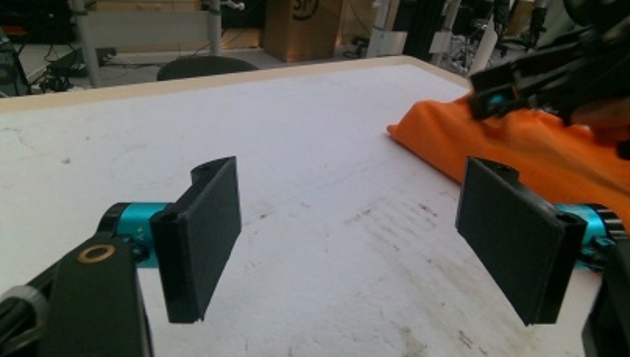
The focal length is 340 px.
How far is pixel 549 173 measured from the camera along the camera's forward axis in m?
0.28

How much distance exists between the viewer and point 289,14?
7.662 ft

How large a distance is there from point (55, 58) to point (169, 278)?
258.5 cm

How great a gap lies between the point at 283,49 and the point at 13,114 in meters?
2.40

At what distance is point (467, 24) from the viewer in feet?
10.43

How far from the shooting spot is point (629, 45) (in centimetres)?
22.2

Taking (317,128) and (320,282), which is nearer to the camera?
(320,282)

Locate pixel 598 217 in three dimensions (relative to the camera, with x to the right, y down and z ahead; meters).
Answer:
(0.065, 0.009, 0.076)

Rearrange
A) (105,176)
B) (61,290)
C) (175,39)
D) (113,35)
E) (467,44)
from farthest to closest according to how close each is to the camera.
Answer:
(467,44) → (175,39) → (113,35) → (105,176) → (61,290)

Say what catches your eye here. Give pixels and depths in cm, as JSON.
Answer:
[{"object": "cloth", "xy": [535, 145], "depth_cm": 28.9}]

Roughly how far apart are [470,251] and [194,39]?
1.83 m

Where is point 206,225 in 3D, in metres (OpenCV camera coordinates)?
(-0.027, 0.011, 0.083)

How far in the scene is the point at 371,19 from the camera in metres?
2.76

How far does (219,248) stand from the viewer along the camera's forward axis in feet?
0.30

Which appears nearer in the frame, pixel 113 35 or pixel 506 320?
pixel 506 320

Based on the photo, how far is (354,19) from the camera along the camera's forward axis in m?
2.75

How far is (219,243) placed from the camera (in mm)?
91

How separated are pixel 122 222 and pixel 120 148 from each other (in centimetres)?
21.8
